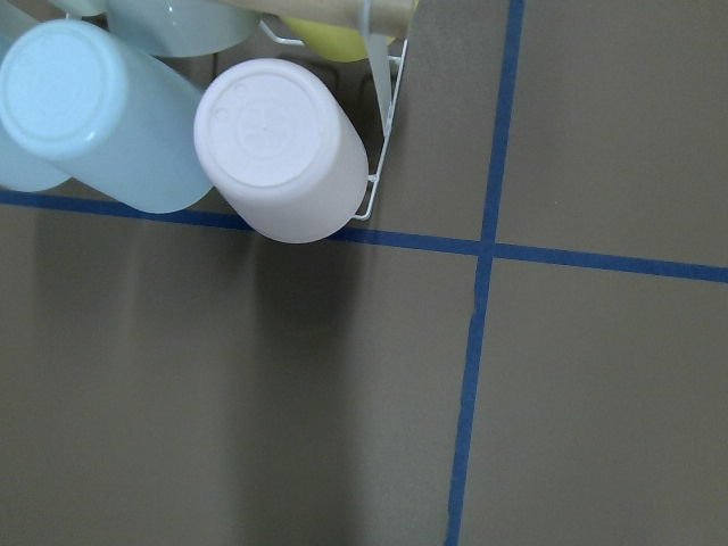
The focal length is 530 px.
Does the spot at <69, 455> fall at a range of less than 160 mm from the camera? Answer in JSON.

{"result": false}

distance from camera to the spot at <567, 246> in millimeters? Roughly is fine. Answer in JSON.

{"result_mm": 347}

What's the spatial distance between the spot at <370, 139> and the spot at <428, 139> in millimeters? Roughly is fine. Answer in JSON.

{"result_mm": 39}

Quick sanity check: the spot at <271, 282> more than 200 mm out from the camera? Answer in JSON.

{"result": true}

Guess how far the spot at <370, 139> is from the lens. Report lengths in millimeters. Roughly is fine. Answer in JSON.

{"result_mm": 353}

does the spot at <428, 139> sit further than 700 mm away from the lens
Answer in JSON.

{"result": false}

Guess how far the spot at <263, 355> is from the lens. Report lengths in millimeters. Roughly is fine. Answer in JSON.

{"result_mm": 362}

